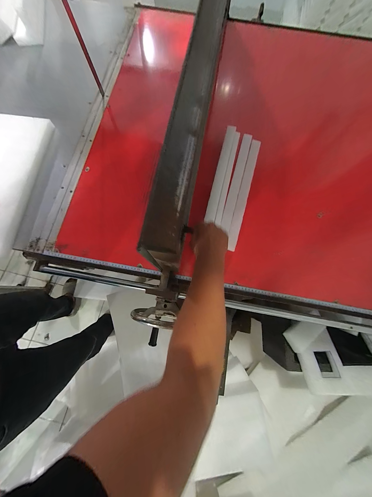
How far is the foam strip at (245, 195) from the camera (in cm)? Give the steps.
Edges: (257, 139), (229, 251)
Physical size: about 38.1 cm
Size in pixels = sqrt((257 - 229)^2 + (251 - 139)^2) = 115 px
Focal length: about 170 px
Distance = focal length * physical size / size in pixels = 170 * 38.1 / 115 = 56.3 cm
